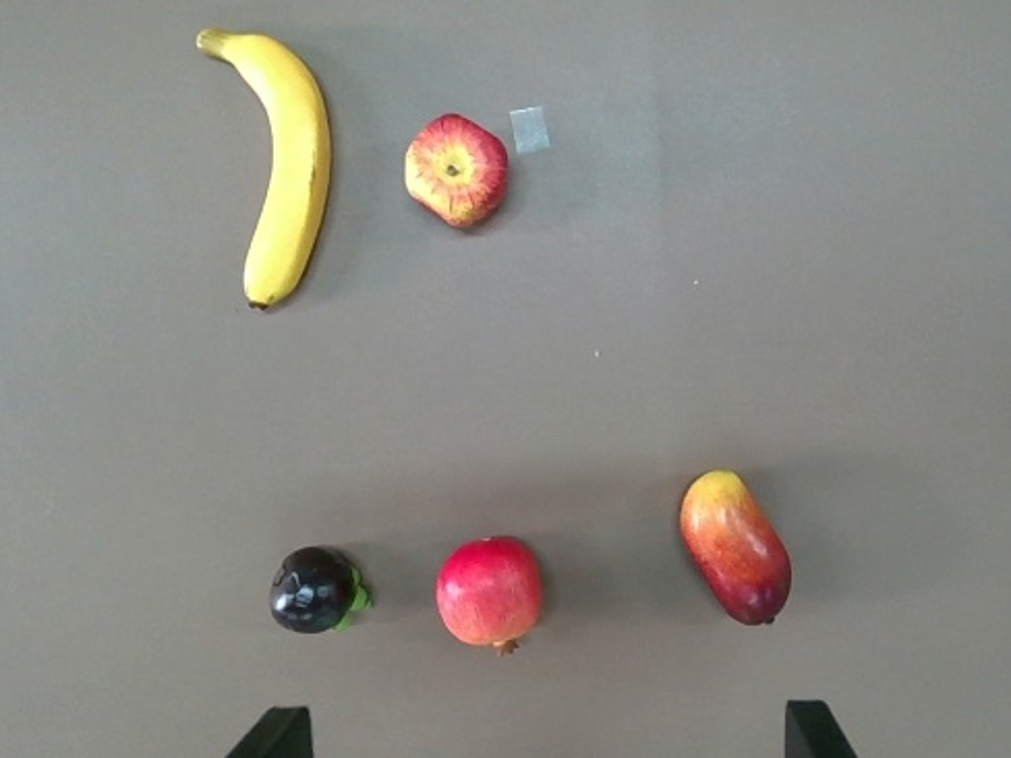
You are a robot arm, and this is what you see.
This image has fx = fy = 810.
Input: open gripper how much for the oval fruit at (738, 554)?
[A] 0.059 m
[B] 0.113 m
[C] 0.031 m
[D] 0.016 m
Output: A
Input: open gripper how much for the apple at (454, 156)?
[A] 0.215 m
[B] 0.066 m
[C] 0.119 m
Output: B
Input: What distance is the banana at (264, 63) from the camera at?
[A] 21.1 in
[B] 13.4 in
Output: A
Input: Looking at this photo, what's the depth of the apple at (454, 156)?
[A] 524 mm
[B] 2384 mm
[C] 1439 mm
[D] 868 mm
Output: A
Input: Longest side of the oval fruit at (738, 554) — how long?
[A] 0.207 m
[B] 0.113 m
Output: B
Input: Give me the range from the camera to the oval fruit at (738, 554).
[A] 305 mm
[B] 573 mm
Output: B
